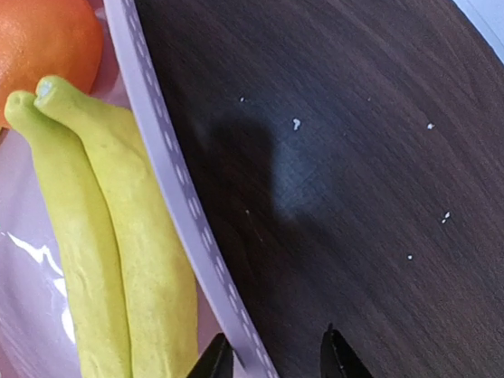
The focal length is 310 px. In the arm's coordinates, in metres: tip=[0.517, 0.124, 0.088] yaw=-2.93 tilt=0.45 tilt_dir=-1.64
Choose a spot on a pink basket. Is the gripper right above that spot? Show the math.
Pink basket: at (12, 212)
Where the gripper would land: (260, 282)
Error right in the image ≈ -0.155 m
Error up in the image ≈ 0.039 m
Image right, in the arm's axes = (cos(yaw), sin(yaw)) = (cos(-2.93), sin(-2.93)) = (-0.978, -0.210)
Image up, in the arm's axes = (-sin(yaw), cos(yaw)) = (0.210, -0.978)
Move = error right * image right + error up * image up = -0.155 * (-0.978, -0.210) + 0.039 * (0.210, -0.978) = (0.160, -0.006) m
Goal = tip + move = (0.517, 0.124) + (0.160, -0.006) = (0.677, 0.118) m
Length of the move = sqrt(0.160^2 + (-0.006)^2) = 0.160 m
Lined up (within 0.02 m)? 0.160 >= 0.02, so no
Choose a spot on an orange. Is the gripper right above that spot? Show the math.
Orange: at (40, 29)
Where the gripper would land: (260, 282)
Error right in the image ≈ -0.092 m
Error up in the image ≈ 0.117 m
Image right, in the arm's axes = (cos(yaw), sin(yaw)) = (cos(-2.93), sin(-2.93)) = (-0.978, -0.210)
Image up, in the arm's axes = (-sin(yaw), cos(yaw)) = (0.210, -0.978)
Move = error right * image right + error up * image up = -0.092 * (-0.978, -0.210) + 0.117 * (0.210, -0.978) = (0.115, -0.095) m
Goal = tip + move = (0.517, 0.124) + (0.115, -0.095) = (0.632, 0.029) m
Length of the move = sqrt(0.115^2 + (-0.095)^2) = 0.149 m
Lined up (within 0.02 m)? 0.149 >= 0.02, so no
